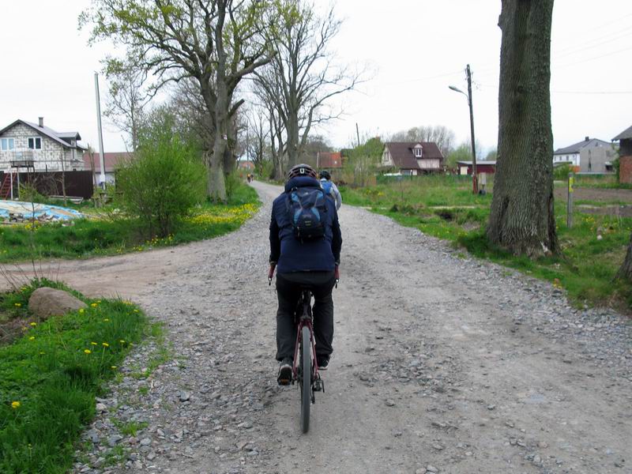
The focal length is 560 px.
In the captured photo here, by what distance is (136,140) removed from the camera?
24656 millimetres

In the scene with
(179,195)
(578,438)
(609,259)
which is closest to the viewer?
(578,438)

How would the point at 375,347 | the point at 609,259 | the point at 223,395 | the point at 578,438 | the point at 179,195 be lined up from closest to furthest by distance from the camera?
the point at 578,438, the point at 223,395, the point at 375,347, the point at 609,259, the point at 179,195

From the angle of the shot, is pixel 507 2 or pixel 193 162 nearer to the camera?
pixel 507 2

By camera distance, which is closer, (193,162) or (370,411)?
(370,411)

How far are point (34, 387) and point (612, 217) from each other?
14694mm

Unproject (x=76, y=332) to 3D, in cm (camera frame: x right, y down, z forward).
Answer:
(-261, 104, 604)

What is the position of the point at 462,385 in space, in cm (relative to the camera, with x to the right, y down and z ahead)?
(134, 135, 506)

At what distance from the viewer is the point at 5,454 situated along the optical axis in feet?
12.0

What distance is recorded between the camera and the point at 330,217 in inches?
179

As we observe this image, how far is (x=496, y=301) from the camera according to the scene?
8.24 metres

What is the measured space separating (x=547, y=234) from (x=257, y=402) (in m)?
8.11

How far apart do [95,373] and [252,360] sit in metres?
1.62

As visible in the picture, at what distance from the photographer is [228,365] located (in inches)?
233

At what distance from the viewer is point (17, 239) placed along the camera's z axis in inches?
649

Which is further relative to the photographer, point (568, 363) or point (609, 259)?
point (609, 259)

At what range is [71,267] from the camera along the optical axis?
13.2 m

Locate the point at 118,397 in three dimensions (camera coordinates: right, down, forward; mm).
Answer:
(-1739, 1413, 4879)

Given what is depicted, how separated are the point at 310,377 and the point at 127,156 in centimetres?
1426

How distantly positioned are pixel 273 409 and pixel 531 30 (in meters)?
9.34

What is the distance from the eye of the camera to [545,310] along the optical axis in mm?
7594

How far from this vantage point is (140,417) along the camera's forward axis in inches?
179

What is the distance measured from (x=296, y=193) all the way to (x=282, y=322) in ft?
3.55
